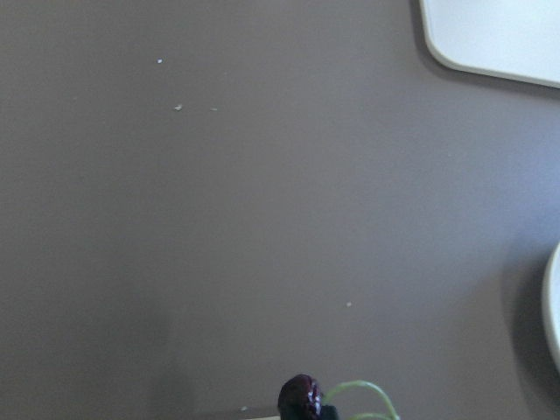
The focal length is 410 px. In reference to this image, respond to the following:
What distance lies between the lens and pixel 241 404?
0.256 m

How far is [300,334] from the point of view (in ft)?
0.920

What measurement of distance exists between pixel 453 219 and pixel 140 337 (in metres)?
0.262

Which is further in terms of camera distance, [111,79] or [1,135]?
[111,79]

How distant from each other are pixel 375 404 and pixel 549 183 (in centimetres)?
27.1

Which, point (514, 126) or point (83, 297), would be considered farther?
point (514, 126)

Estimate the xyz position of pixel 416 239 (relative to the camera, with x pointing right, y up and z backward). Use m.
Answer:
(0.110, -0.022, -0.329)

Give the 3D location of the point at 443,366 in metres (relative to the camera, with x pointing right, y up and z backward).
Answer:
(0.117, -0.111, -0.292)

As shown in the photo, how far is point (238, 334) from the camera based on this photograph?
272mm

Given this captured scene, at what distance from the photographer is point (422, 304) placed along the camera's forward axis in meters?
0.308

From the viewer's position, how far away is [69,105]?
1.017 ft

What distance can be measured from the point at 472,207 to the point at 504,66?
184mm

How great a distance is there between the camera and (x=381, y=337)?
11.48 inches

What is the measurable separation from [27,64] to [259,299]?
256mm

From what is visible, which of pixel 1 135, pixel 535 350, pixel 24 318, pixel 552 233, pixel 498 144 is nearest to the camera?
pixel 24 318

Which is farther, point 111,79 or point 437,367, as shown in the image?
point 111,79

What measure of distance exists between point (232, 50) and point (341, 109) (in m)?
0.112

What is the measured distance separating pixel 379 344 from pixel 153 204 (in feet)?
0.626

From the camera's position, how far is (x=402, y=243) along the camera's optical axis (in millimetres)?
325

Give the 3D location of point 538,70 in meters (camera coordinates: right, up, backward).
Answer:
(0.282, 0.154, -0.441)

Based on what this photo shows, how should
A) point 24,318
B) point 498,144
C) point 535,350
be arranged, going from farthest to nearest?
point 498,144 > point 535,350 > point 24,318

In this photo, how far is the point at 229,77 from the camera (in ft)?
1.155

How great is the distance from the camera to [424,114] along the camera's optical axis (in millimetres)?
383
